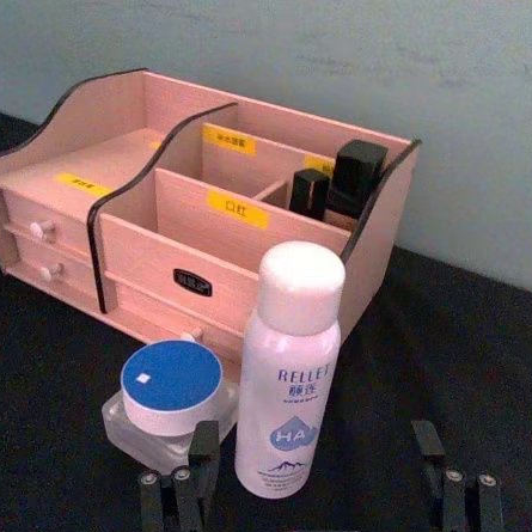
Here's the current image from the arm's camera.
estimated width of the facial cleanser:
1.6 inches
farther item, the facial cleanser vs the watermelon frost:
the watermelon frost
